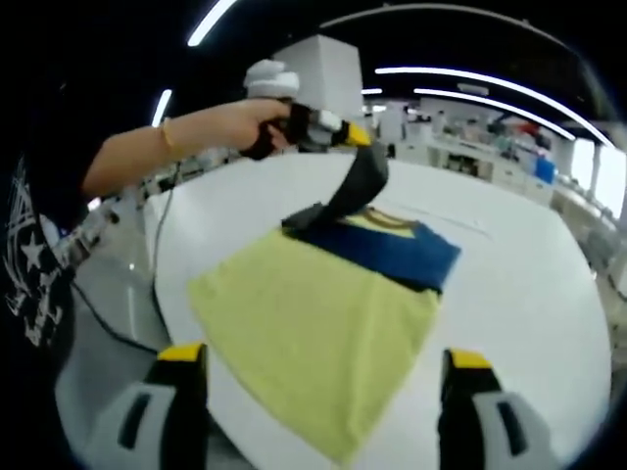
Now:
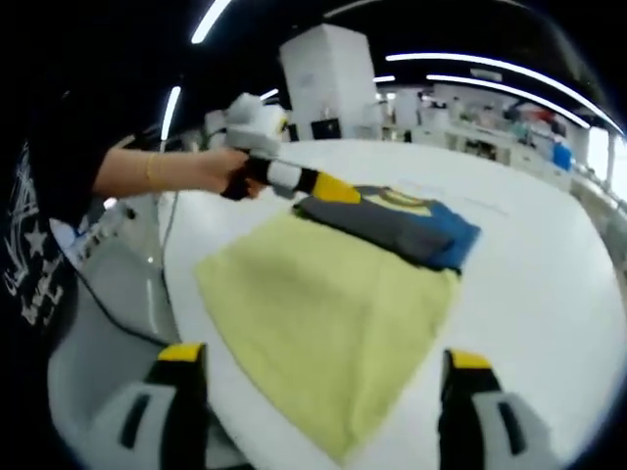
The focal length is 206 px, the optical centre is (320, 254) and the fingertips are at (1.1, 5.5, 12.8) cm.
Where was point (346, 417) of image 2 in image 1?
[344, 422]
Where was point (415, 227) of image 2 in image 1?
[399, 248]
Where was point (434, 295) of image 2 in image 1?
[416, 314]
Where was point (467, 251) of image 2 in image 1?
[448, 271]
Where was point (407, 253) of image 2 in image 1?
[390, 274]
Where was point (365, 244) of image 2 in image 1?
[352, 265]
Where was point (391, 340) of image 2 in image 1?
[378, 355]
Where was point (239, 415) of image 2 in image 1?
[238, 423]
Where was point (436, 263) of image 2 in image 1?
[418, 284]
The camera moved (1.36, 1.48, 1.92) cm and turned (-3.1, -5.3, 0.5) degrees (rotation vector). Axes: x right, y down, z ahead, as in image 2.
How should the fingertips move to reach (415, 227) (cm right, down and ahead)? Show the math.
Match in image 1: (399, 248)
Lens distortion: small
Corrected for the turn = (399, 248) rotated by (3.1, 5.3, -0.5) degrees = (422, 236)
Disparity in y = 236 - 227 = 9 px, too small to triangulate
Estimated depth ≈ 31.6 cm
Right of the camera ≈ 15.9 cm
Down from the camera ≈ -4.5 cm
From the fingertips = (right, down, depth) - fingertips = (15.9, -4.5, 31.6) - (1.1, 5.5, 12.8) = (14.8, -10.0, 18.8) cm
Between the fingers? no
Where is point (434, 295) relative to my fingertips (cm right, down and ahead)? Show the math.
Match in image 1: (416, 314)
Lens distortion: too large to triangulate
Estimated depth ≈ 21.1 cm
Right of the camera ≈ 13.3 cm
Down from the camera ≈ 4.8 cm
From the fingertips = (right, down, depth) - fingertips = (13.3, 4.8, 21.1) - (1.1, 5.5, 12.8) = (12.2, -0.7, 8.3) cm
Between the fingers? no
